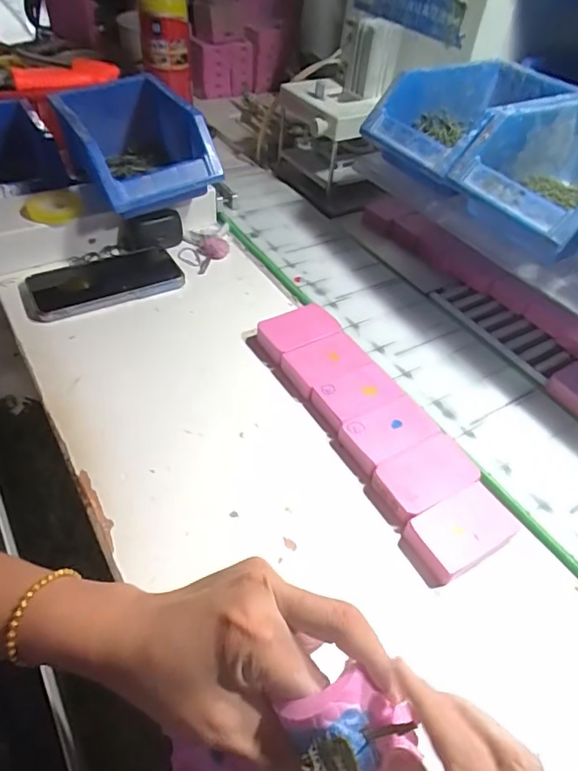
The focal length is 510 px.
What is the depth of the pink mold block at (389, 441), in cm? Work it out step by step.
Edge pixels: (349, 455), (423, 409)
Real span ~ 7.0 cm
Apparent span = sqrt((423 - 349)**2 + (455 - 409)**2) = 87 px
Depth = focal length * real span / apparent span = 510 * 7.0 / 87 = 41.0 cm
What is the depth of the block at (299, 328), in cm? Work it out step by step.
Edge pixels: (260, 345), (328, 312)
Real span ~ 7.1 cm
Apparent span = sqrt((328 - 260)**2 + (345 - 312)**2) = 76 px
Depth = focal length * real span / apparent span = 510 * 7.1 / 76 = 47.6 cm
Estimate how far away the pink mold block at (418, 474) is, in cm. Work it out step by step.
Edge pixels: (381, 503), (465, 453)
Real span ~ 7.1 cm
Apparent span = sqrt((465 - 381)**2 + (503 - 453)**2) = 98 px
Depth = focal length * real span / apparent span = 510 * 7.1 / 98 = 36.9 cm
